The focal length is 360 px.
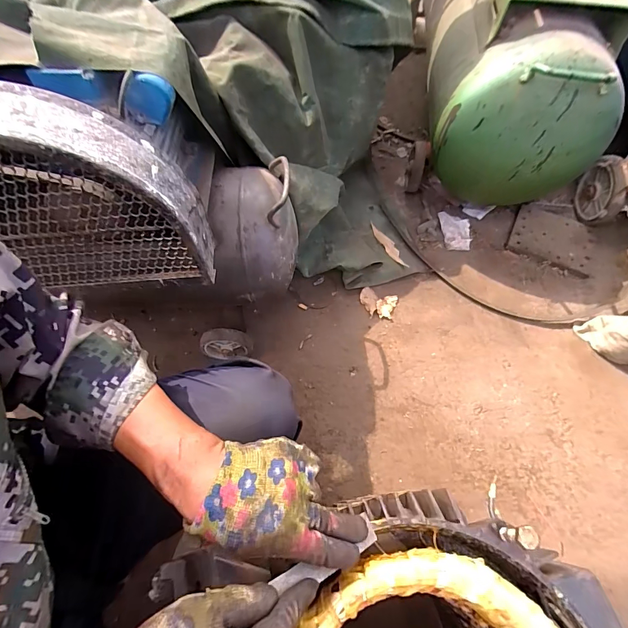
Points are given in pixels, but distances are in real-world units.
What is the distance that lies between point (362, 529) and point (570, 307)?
89.1 centimetres

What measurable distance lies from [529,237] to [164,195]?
0.999 metres

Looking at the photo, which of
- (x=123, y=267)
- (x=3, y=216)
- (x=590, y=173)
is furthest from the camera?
(x=590, y=173)

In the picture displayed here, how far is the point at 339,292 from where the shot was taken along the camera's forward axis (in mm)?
979

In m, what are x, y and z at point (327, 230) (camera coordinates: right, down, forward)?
(0.037, -0.234, 1.016)

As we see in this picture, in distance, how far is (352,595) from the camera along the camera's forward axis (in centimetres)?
32.0

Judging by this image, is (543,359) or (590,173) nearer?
(543,359)

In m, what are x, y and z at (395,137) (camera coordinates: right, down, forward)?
(0.289, -0.624, 1.279)

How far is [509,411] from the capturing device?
817 mm

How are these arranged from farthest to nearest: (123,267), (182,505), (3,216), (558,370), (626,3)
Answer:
(558,370) > (626,3) > (123,267) > (3,216) > (182,505)

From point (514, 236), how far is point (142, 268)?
98.3 centimetres

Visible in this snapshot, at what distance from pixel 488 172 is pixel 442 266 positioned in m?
0.265

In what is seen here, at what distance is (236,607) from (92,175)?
0.401 meters

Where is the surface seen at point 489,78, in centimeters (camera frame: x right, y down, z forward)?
(33.7, -45.2, 69.4)

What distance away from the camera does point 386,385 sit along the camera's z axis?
85.8 centimetres

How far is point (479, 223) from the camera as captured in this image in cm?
108.3

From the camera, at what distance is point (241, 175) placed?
664mm

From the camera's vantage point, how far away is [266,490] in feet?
0.945

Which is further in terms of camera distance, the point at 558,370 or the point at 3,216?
the point at 558,370

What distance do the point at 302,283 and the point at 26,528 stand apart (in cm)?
80.0

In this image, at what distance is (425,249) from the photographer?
1052mm

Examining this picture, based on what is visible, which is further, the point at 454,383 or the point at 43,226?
the point at 454,383

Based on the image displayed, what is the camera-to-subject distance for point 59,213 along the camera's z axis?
41.3 centimetres
